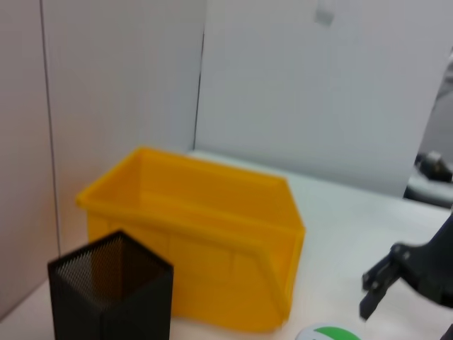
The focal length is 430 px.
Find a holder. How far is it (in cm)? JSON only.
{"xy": [112, 294], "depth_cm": 39.0}
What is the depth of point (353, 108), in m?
0.750
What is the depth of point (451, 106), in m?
2.128
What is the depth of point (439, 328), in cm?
45.8
